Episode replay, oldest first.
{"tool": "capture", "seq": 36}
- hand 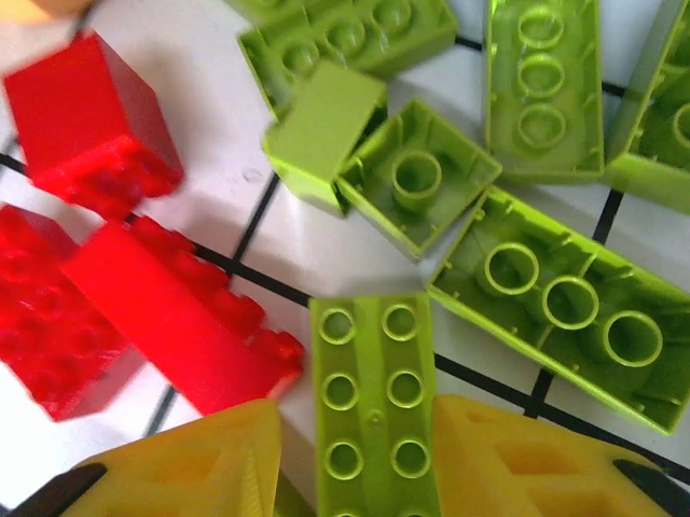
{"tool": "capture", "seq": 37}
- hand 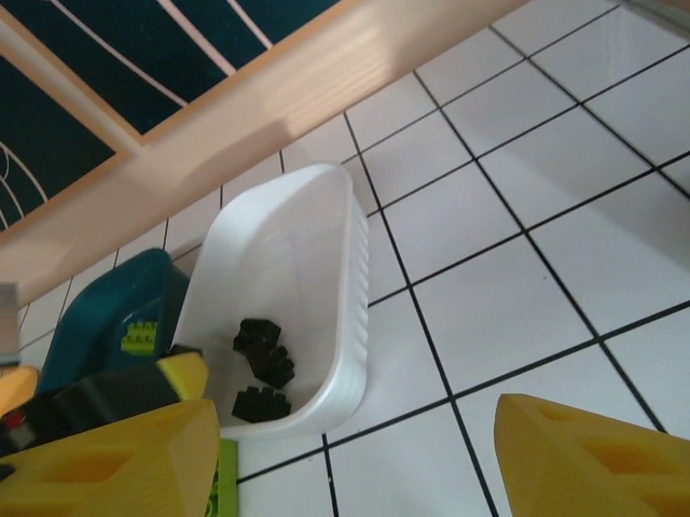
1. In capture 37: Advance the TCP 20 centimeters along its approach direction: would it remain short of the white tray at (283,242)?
yes
